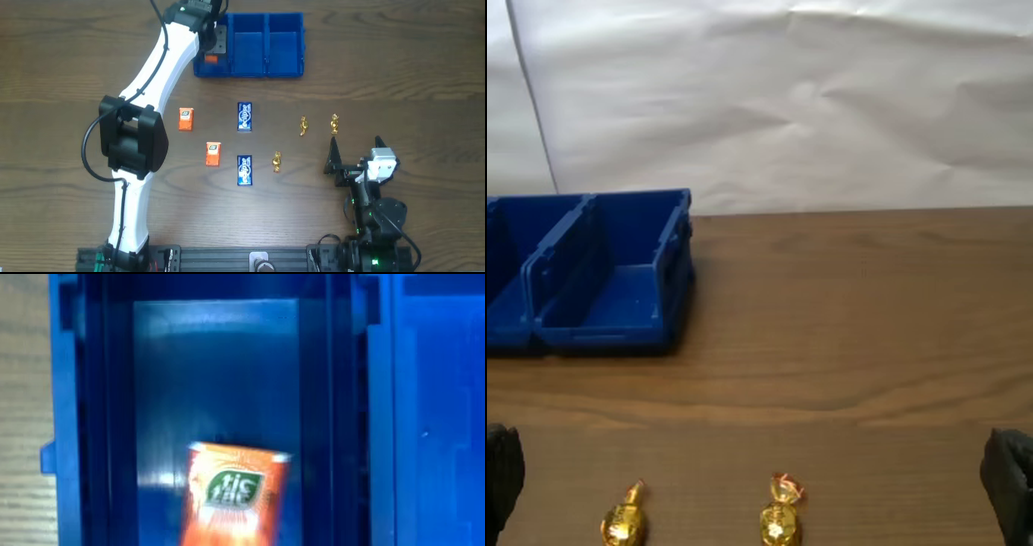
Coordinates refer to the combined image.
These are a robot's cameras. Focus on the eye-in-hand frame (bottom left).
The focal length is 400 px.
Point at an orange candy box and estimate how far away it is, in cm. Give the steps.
Location: (229, 530)
Edges: (183, 525), (275, 537)
Apparent span = √((275 - 183)² + (537 - 525)²) = 93 px
Real span ≈ 3.8 cm
Distance = focal length × real span / apparent span = 400 × 3.8 / 93 = 16.3 cm
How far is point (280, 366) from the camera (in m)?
0.20
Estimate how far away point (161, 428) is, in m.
0.20
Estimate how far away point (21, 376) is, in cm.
19.8
